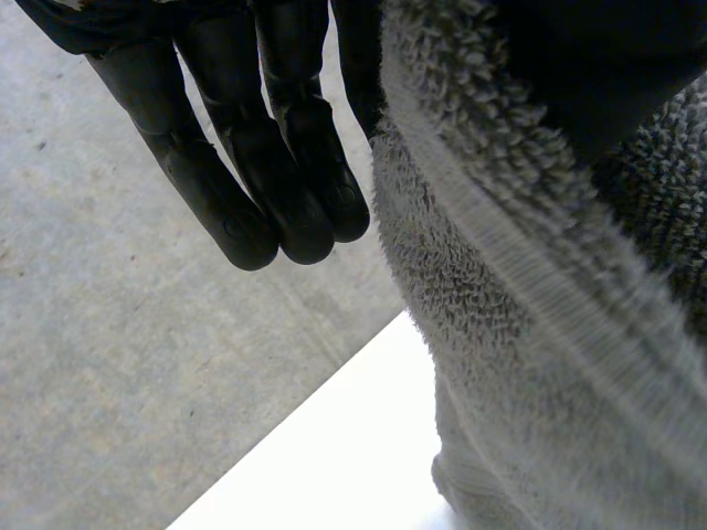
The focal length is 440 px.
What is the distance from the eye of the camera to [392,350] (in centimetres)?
63.1

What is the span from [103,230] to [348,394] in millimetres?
390

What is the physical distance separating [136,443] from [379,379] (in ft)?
1.104

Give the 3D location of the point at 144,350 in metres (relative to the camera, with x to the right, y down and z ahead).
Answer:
(-0.282, 0.110, 0.579)

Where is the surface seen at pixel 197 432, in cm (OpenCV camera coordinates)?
(-22.1, 23.0, 60.6)

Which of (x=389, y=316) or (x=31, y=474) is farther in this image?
(x=389, y=316)

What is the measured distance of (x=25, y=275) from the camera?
0.525 m

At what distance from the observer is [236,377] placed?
62.8 centimetres

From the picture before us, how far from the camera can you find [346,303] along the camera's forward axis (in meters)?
0.698

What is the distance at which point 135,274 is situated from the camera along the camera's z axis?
22.56 inches

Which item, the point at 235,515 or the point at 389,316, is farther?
the point at 389,316

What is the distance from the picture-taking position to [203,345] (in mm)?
609

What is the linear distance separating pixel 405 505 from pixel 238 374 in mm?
343

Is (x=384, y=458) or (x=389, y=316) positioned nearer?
(x=384, y=458)

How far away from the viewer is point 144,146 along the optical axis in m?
0.576

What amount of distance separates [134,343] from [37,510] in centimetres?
22.8

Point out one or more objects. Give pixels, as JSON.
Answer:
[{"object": "fluffy towel", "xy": [497, 332]}]

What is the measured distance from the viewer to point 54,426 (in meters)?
0.539
